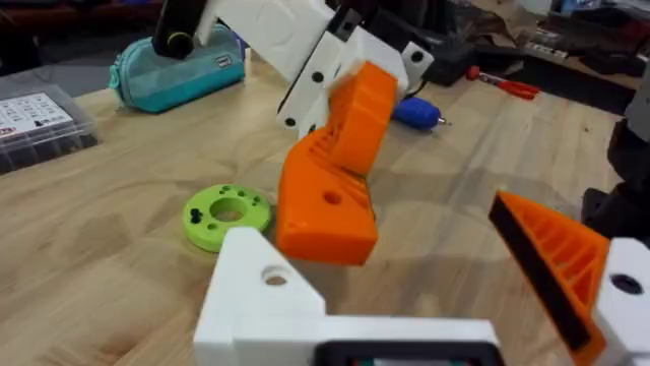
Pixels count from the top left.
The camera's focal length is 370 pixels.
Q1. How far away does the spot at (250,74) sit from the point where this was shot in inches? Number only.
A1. 28.4

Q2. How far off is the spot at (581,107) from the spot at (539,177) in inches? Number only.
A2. 14.9

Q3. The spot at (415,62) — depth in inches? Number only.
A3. 9.5

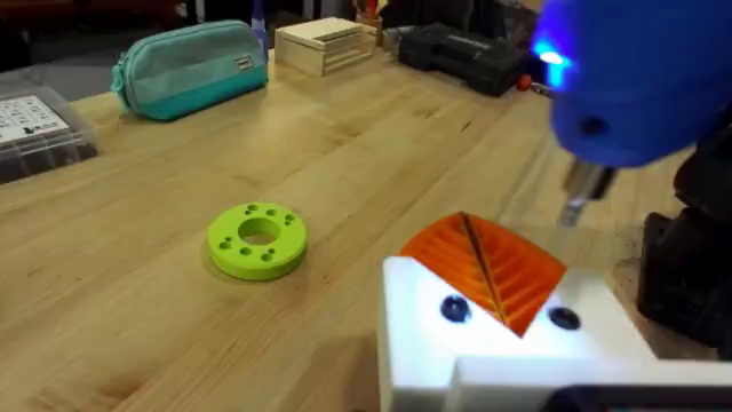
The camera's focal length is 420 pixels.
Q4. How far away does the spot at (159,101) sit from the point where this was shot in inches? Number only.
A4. 21.0

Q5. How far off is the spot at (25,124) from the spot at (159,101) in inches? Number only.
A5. 5.7

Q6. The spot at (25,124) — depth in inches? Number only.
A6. 17.1

